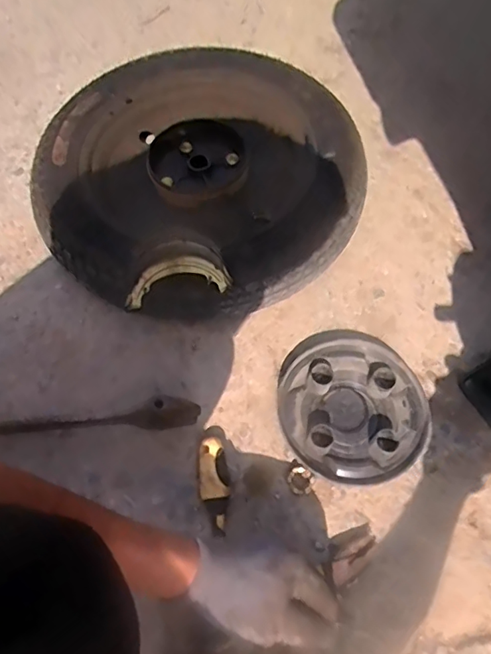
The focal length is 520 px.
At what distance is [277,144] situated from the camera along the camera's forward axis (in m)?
0.758

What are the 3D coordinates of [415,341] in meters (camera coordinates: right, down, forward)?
(0.210, 0.018, 0.648)

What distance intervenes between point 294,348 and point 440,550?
0.270 meters

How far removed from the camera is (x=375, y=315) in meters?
0.669

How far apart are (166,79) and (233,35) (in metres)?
0.238

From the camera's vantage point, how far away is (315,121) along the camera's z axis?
721mm

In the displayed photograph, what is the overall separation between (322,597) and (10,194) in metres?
0.685

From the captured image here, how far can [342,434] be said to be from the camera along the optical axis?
0.595 m

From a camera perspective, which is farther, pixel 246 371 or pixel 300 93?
pixel 300 93

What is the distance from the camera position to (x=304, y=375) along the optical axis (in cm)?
60.9

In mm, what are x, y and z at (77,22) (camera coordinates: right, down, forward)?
(-280, -509, 877)

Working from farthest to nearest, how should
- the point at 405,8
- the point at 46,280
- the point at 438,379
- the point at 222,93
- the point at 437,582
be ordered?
the point at 405,8 → the point at 222,93 → the point at 46,280 → the point at 438,379 → the point at 437,582

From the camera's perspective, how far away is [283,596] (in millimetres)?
411

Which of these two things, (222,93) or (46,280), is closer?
(46,280)

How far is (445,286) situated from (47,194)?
530 millimetres

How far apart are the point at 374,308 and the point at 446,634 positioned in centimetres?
36.3

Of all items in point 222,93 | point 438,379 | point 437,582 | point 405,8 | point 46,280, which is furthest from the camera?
point 405,8

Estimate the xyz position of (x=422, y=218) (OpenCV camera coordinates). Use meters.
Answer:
(0.249, -0.152, 0.736)

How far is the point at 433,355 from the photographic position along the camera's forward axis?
0.640 meters

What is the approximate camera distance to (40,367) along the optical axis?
0.659m

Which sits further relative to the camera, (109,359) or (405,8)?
(405,8)

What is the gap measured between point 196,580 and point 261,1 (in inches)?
39.28

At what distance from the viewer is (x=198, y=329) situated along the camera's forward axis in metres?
0.666
